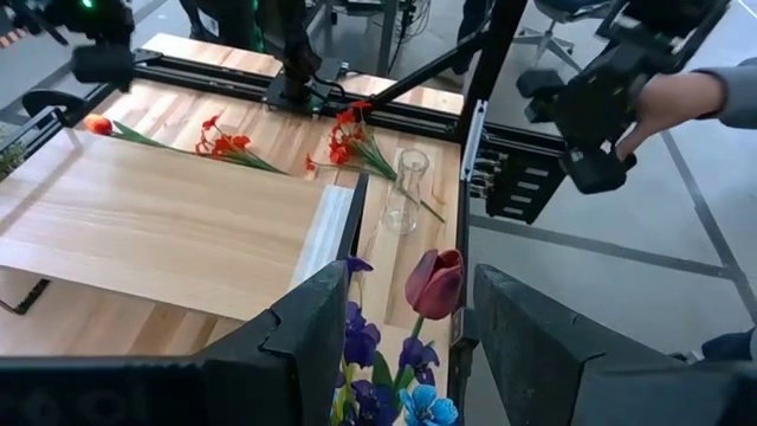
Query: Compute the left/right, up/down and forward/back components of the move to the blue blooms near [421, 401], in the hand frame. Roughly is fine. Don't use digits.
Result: one centimetre to the right, then twelve centimetres down, then seven centimetres forward
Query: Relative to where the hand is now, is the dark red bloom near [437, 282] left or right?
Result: right
